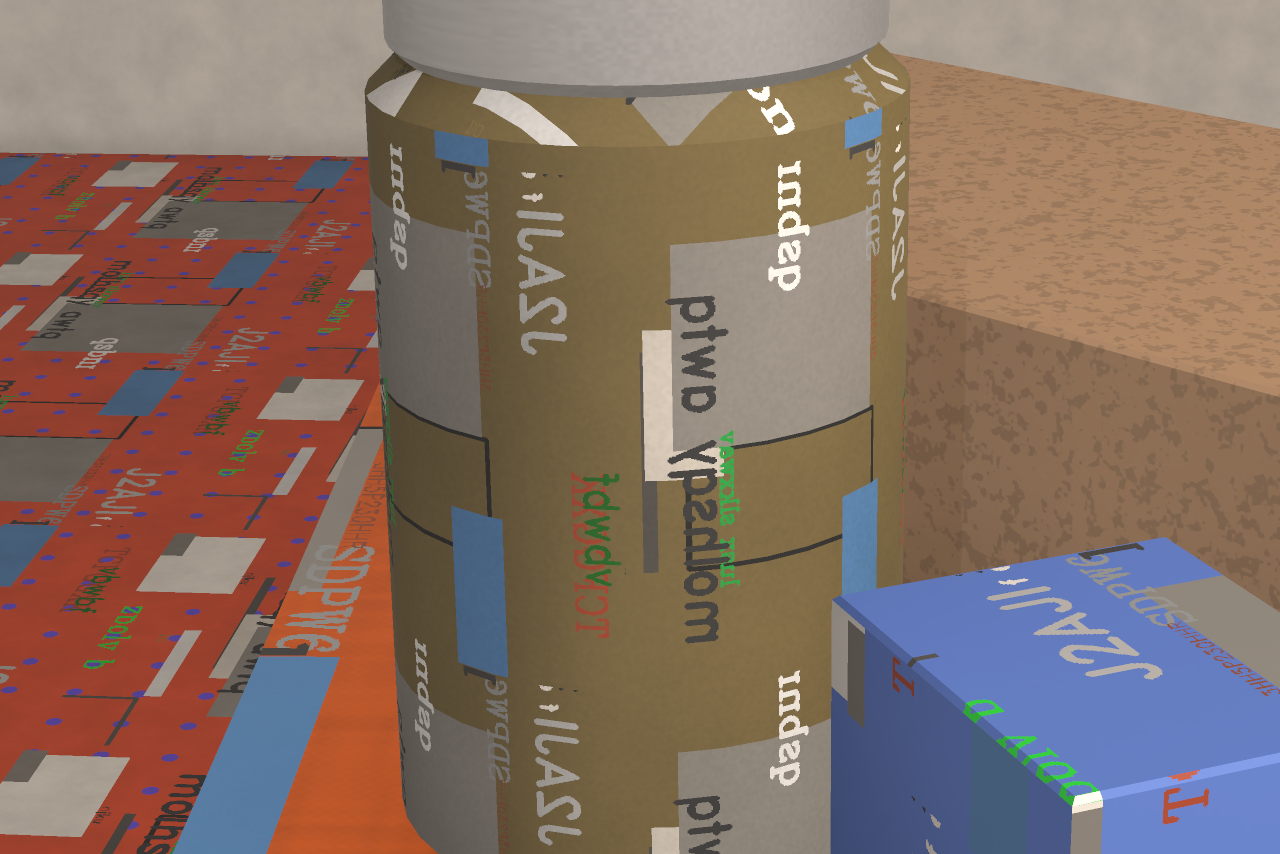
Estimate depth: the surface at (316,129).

Approximately 342.0 centimeters.

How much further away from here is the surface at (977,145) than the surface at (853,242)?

Approximately 17.9 centimeters.

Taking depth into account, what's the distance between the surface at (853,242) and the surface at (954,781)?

Approximately 7.1 centimeters.

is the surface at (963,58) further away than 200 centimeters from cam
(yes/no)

Yes.

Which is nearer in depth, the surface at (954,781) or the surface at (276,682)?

The surface at (954,781).

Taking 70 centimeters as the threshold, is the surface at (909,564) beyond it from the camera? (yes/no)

No.

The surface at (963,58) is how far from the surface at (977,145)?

Approximately 280.4 centimeters.

